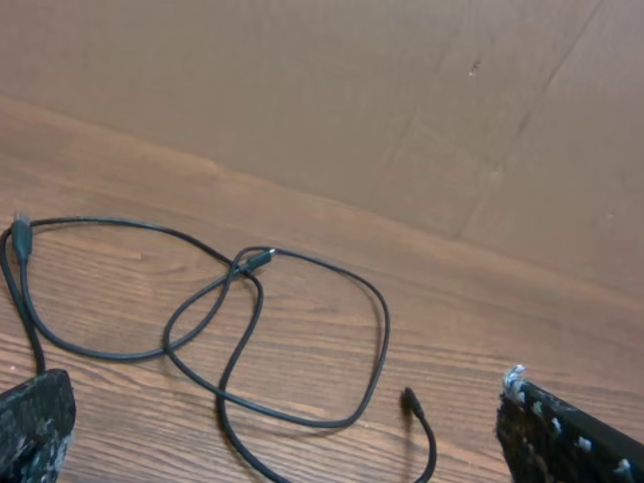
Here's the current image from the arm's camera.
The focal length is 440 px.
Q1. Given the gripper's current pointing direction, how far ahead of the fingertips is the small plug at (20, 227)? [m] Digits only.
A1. 0.228

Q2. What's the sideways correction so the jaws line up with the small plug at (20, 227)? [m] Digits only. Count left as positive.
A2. 0.205

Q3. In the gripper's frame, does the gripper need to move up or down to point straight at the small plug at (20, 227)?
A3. down

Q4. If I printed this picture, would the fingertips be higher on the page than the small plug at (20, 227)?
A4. no

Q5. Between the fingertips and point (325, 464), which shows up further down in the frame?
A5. point (325, 464)

